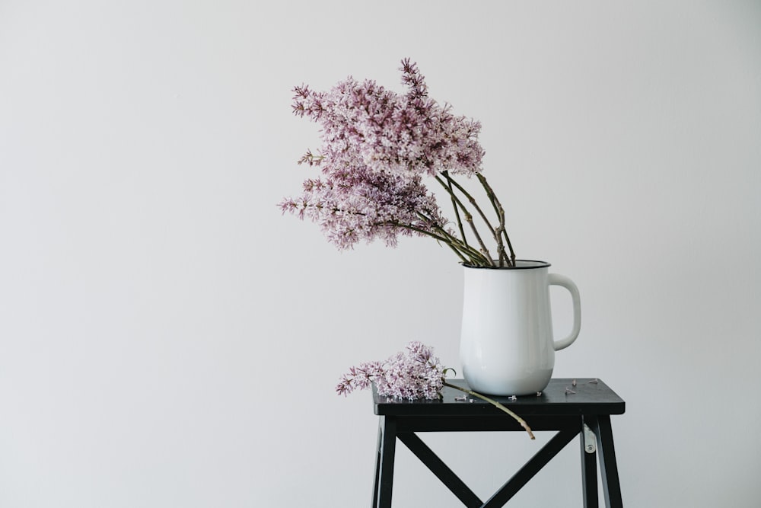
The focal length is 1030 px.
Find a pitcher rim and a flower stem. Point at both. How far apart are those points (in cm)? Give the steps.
Pitcher rim: pixel (515, 267), depth ~ 163.1 cm
Flower stem: pixel (495, 405), depth ~ 160.4 cm
Gap across the image ~ 21.6 cm
Depth gap = 163.1 - 160.4 = 2.7 cm
Distance = sqrt(gap across the image**2 + depth gap**2) = sqrt(21.6**2 + 2.7**2) = 21.8 cm
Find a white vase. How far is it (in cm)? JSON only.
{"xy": [511, 328], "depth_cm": 162.5}
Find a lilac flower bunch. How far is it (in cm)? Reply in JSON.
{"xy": [396, 170], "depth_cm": 149.6}
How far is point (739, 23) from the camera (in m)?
1.991
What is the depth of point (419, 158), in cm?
149.7
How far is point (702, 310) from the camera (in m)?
1.998
